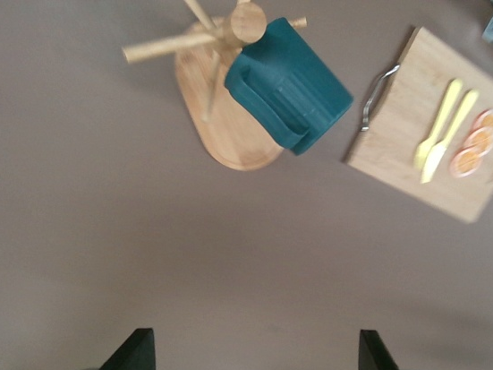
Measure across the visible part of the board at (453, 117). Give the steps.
Actual span ~ 24.2 cm
Opposite edges: (410, 195), (480, 70)
Apparent span = sqrt((480 - 410)**2 + (195 - 70)**2) = 143 px
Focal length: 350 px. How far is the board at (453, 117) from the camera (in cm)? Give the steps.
Depth = focal length * actual span / apparent span = 350 * 24.2 / 143 = 59.2 cm
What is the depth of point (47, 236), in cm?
52.6
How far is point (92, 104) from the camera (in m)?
0.476
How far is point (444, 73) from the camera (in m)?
0.576
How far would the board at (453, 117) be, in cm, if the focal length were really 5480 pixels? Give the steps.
Depth = focal length * actual span / apparent span = 5480 * 24.2 / 143 = 927.4 cm
